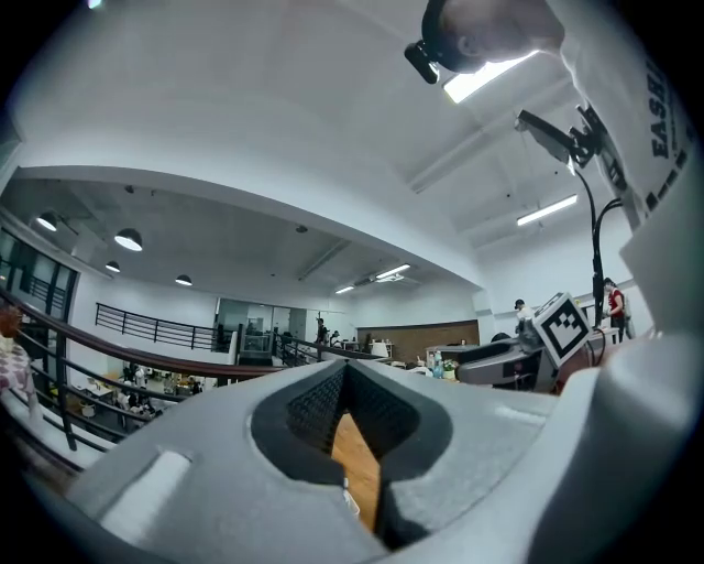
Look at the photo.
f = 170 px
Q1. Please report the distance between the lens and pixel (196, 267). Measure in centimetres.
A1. 436.1 cm

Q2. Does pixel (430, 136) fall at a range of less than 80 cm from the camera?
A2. no

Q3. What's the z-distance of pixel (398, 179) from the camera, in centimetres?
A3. 238.1 cm

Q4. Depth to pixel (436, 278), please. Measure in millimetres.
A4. 4929 mm

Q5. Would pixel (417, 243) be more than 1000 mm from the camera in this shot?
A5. yes

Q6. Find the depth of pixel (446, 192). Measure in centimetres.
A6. 262.2 cm

